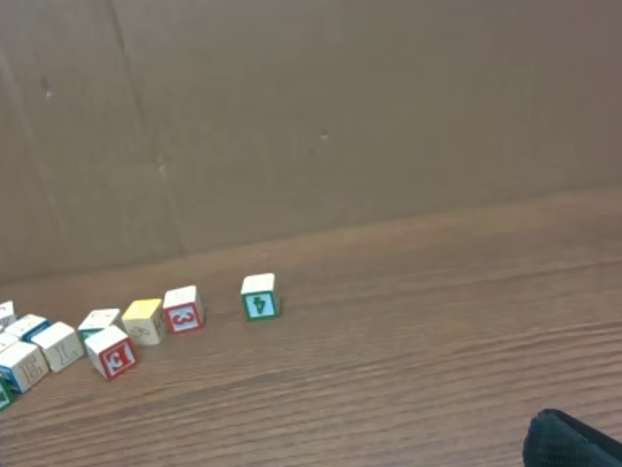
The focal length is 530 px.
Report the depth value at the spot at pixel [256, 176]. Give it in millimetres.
roughly 608 mm
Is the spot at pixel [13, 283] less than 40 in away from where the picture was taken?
yes
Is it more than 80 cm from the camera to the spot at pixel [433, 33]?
no
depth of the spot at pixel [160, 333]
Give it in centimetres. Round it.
roughly 47 cm
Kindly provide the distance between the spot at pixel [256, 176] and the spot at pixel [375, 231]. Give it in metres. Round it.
roughly 0.15 m
